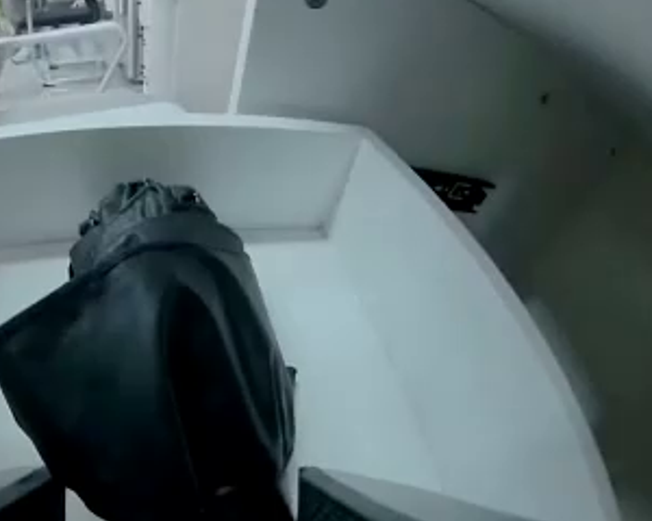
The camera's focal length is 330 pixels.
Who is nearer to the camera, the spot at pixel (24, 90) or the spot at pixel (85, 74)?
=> The spot at pixel (24, 90) is nearer.
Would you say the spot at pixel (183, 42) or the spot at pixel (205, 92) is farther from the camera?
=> Probably the spot at pixel (205, 92).
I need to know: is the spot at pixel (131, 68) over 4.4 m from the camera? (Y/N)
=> N
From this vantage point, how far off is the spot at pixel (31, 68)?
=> Roughly 1.78 m from the viewpoint.
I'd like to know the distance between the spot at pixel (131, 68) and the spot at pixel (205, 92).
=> Best guess: 1.66 m.
